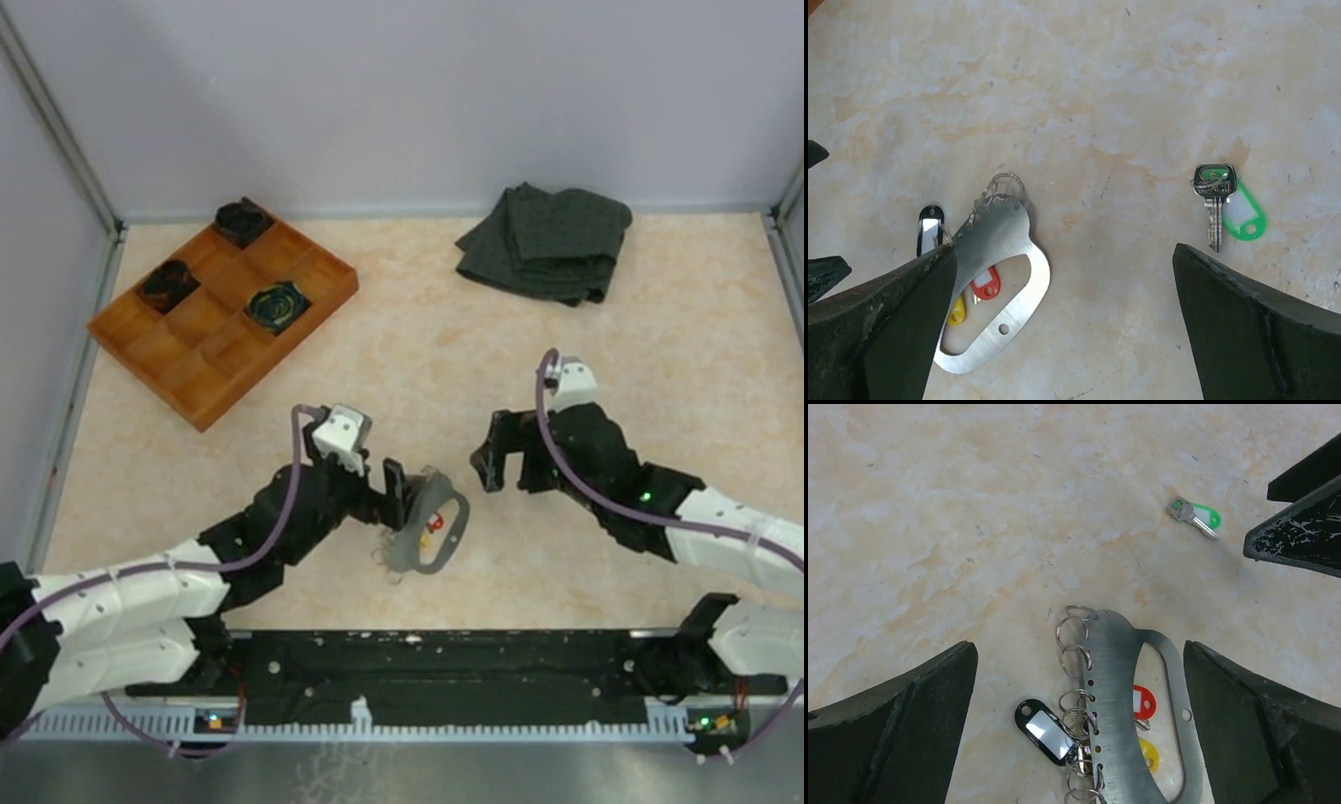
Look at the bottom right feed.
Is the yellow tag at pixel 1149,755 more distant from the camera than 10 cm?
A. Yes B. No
A. Yes
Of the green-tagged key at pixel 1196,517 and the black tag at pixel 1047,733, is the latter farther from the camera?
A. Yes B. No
B. No
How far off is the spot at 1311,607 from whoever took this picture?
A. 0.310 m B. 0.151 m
A. 0.310 m
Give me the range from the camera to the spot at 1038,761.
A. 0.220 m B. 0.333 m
A. 0.220 m
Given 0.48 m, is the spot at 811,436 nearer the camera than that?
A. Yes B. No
A. Yes
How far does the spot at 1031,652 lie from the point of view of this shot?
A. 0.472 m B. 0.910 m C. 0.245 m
C. 0.245 m
